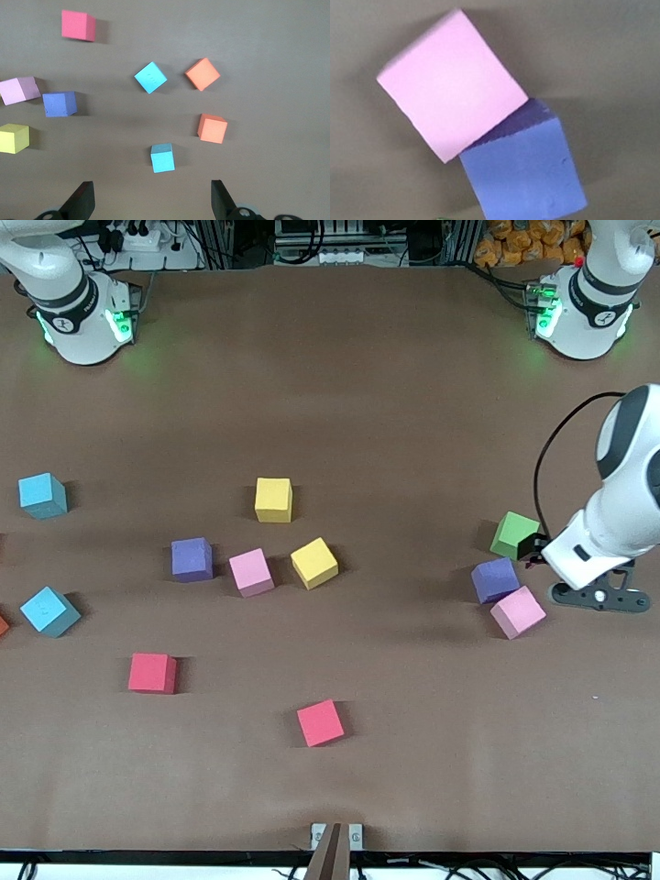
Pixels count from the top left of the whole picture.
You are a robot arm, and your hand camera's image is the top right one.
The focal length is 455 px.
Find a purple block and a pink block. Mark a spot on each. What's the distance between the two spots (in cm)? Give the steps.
Purple block: at (526, 171), depth ≈ 26.0 cm
Pink block: at (453, 83), depth ≈ 24.8 cm
Gap in the image plane ≈ 6.5 cm
Depth gap = 26.0 - 24.8 = 1.2 cm
Total distance = √(gap in the image plane² + depth gap²) = √(6.5² + 1.2²) = 6.6 cm
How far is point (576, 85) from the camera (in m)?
0.308
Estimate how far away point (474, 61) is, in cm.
24.5
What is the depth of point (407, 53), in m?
0.244
